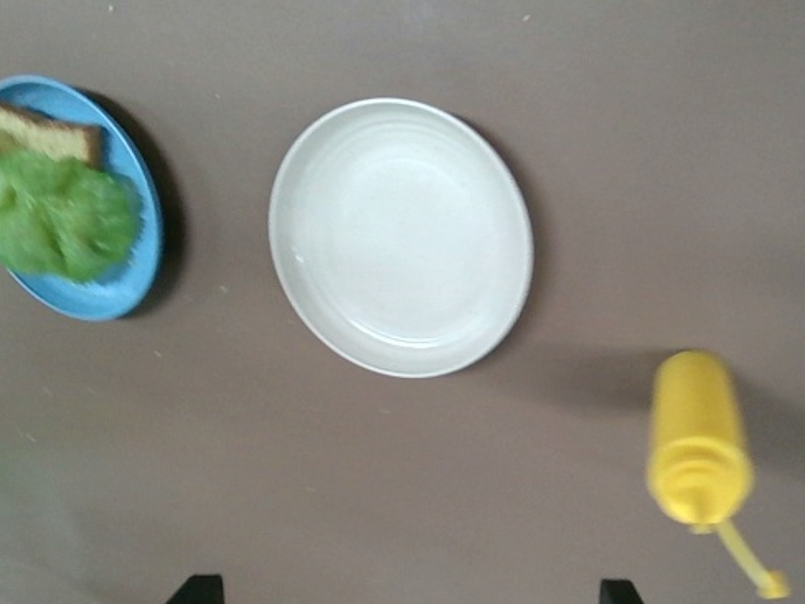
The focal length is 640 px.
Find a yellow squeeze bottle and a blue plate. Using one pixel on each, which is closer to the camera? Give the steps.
Yellow squeeze bottle: pixel (700, 472), depth ≈ 31.2 cm
Blue plate: pixel (117, 291), depth ≈ 55.6 cm
Comparison: 31.2 < 55.6
Closer: yellow squeeze bottle
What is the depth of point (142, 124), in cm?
50.6
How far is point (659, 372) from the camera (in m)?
0.450
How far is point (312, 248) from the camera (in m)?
0.488
